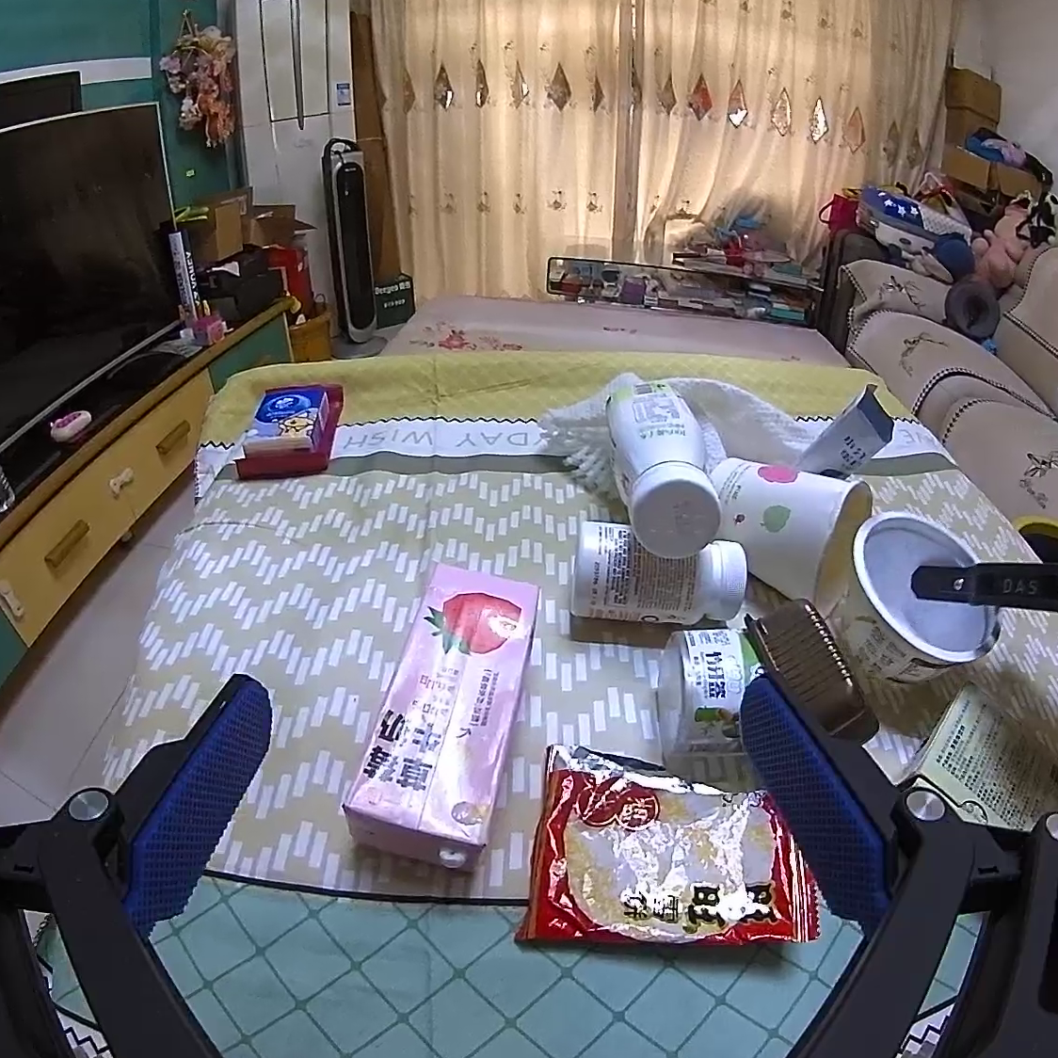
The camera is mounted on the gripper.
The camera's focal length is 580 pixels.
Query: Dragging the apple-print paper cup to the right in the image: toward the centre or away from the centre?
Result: Away from the centre
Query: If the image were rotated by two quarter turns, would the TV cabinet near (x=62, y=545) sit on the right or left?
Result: Right
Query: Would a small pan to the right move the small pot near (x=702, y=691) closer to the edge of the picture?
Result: No
